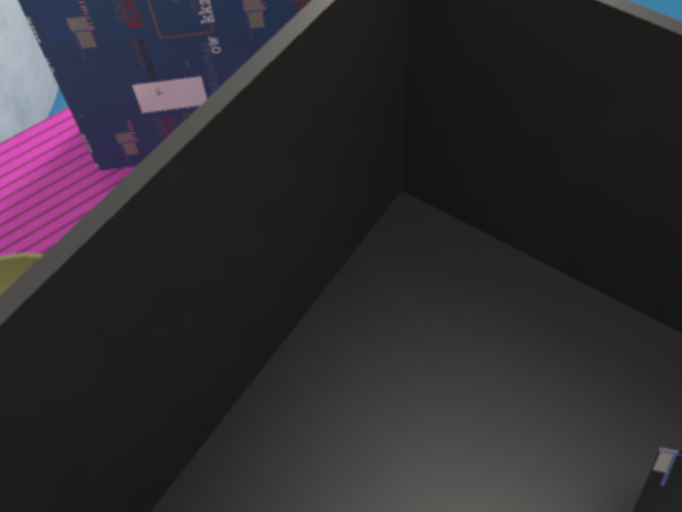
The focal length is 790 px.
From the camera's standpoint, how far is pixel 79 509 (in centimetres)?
38.1

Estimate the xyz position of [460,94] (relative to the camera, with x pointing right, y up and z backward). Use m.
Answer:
(0.070, 0.094, -0.452)

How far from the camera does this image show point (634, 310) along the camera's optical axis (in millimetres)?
505

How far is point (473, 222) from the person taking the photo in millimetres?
541

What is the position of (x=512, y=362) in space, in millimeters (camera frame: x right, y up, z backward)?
(109, -67, -490)

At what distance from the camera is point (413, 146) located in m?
0.517

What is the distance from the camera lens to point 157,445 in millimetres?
419

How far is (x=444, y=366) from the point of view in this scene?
49.0 cm

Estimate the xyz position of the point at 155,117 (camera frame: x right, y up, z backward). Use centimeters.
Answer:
(-12.5, 9.4, -55.1)

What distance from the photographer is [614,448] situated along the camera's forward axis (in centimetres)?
45.7

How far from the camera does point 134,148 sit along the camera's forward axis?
1.879 ft

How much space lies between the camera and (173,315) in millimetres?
368
